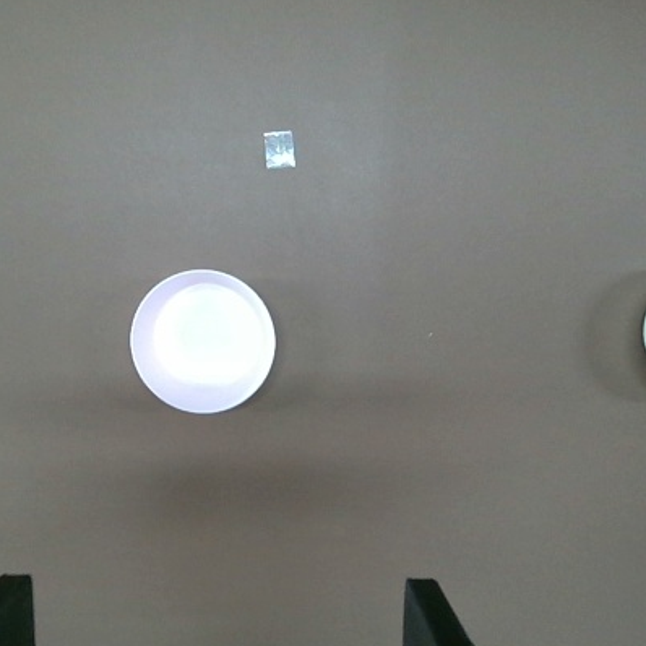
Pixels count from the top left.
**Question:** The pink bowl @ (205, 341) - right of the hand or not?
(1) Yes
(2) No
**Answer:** 2

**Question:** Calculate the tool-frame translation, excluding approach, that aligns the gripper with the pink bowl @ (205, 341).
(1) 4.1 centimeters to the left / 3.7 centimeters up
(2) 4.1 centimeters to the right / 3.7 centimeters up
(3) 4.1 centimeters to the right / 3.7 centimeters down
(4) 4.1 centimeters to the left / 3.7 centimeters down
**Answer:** 1

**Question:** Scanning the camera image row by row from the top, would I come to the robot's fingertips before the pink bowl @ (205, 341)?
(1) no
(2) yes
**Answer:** 1

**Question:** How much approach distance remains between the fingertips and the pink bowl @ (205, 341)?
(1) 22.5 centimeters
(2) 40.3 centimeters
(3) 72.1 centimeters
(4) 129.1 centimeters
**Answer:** 2

